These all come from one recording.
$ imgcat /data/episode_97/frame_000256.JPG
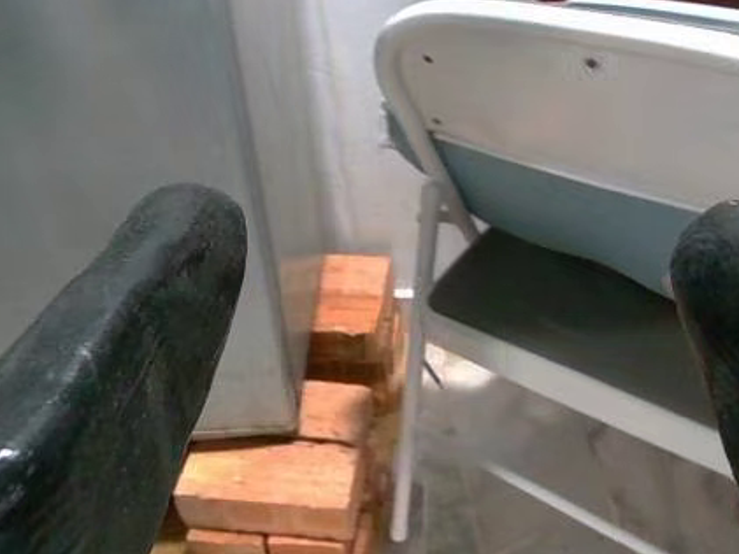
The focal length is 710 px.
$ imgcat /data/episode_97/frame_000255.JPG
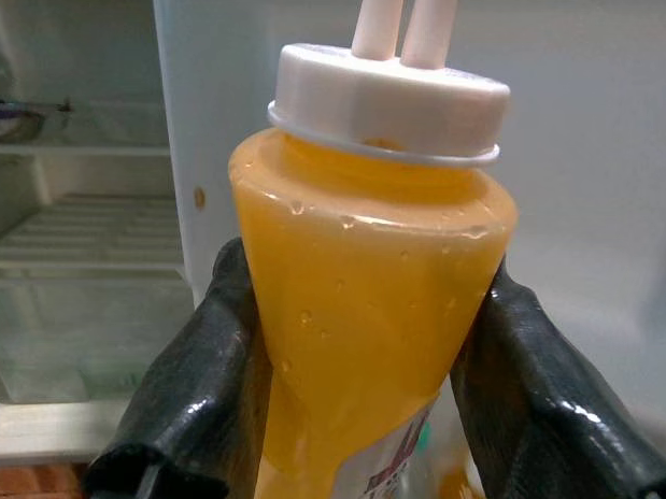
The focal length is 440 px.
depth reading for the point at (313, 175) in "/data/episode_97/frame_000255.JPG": 62 mm
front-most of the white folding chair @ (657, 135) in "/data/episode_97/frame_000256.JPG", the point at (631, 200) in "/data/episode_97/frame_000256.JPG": the white folding chair @ (657, 135) in "/data/episode_97/frame_000256.JPG"
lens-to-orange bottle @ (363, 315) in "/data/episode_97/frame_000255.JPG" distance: 63 mm
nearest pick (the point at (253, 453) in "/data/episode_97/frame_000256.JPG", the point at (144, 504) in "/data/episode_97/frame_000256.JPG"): the point at (144, 504) in "/data/episode_97/frame_000256.JPG"
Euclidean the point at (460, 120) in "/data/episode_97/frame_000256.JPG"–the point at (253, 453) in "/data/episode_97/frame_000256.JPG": 505 mm
